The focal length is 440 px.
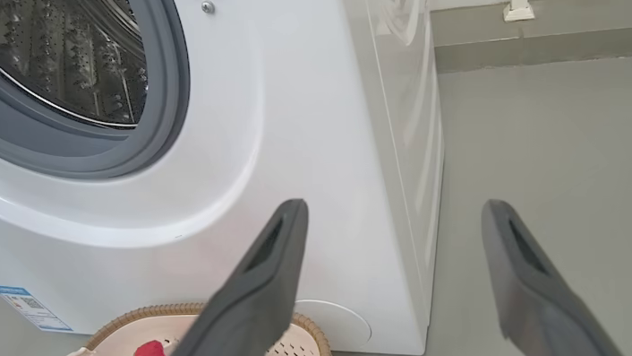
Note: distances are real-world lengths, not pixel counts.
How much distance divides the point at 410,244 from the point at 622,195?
0.399 metres

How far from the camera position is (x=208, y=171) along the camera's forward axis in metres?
0.420

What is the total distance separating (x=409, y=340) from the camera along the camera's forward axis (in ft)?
1.630

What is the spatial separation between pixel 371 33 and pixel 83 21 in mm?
541

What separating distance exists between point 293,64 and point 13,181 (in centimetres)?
37.7

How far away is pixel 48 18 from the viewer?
647 millimetres

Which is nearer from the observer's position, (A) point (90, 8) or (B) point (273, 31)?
(B) point (273, 31)

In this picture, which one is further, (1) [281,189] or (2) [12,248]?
(2) [12,248]

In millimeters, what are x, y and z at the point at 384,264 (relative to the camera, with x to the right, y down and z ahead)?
(65, 82, 422)

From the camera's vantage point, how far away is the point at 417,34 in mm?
524

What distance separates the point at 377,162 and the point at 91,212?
0.335 m

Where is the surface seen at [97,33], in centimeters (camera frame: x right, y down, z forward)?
(-32.0, -21.3, 67.1)

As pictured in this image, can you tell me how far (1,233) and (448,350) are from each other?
53.8 centimetres

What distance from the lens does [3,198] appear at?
530 millimetres

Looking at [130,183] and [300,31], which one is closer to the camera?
[300,31]

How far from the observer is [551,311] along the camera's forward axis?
6.7 cm

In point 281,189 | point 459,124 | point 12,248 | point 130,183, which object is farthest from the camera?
point 459,124

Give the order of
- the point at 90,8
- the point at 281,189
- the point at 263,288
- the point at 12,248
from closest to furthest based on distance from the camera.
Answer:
the point at 263,288 → the point at 281,189 → the point at 12,248 → the point at 90,8

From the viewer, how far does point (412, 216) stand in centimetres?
45.5

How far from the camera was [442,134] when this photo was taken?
2.768 ft

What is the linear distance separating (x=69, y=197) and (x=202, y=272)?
0.532 feet

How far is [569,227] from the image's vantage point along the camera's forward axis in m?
0.604

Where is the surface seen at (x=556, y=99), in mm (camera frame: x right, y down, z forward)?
(489, -159, 831)
